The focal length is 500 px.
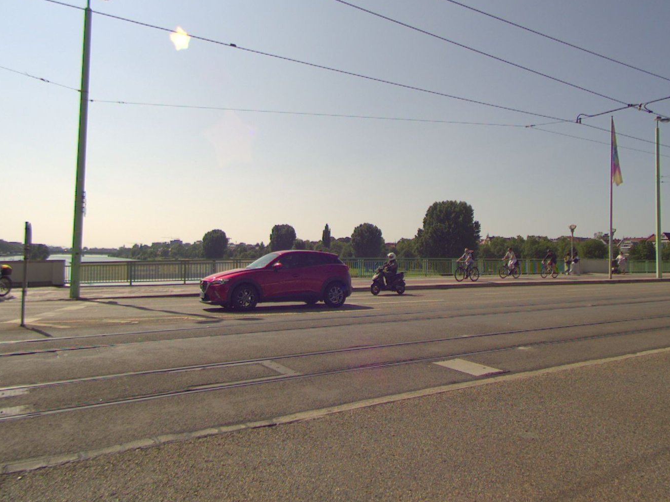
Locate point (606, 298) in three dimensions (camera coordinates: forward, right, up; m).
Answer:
(14.50, 7.71, -1.31)

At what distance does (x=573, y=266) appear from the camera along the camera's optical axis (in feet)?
117

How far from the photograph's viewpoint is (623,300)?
556 inches

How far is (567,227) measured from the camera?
37745 mm

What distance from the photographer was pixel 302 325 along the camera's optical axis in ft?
29.1

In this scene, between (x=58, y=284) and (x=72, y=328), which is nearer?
(x=72, y=328)

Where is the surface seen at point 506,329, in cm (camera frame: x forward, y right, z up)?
(874, 295, -130)

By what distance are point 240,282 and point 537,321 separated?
6.90 m

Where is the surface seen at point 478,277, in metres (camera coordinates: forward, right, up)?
(24.79, 7.04, -1.23)

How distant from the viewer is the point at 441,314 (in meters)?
10.7

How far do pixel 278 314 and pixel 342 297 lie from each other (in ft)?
11.0

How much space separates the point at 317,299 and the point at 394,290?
4797 mm

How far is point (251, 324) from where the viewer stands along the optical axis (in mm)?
8963

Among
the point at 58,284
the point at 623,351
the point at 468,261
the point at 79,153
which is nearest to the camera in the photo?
the point at 623,351

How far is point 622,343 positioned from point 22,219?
10594 millimetres

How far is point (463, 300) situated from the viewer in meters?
13.5

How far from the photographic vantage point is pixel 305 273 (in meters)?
13.2

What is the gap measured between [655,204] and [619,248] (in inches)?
210

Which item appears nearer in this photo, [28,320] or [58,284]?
[28,320]

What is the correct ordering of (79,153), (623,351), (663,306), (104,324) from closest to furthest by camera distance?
(623,351)
(104,324)
(663,306)
(79,153)

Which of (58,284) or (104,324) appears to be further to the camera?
(58,284)

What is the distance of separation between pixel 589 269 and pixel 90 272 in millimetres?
31416

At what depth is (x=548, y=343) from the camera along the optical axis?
7.60 meters
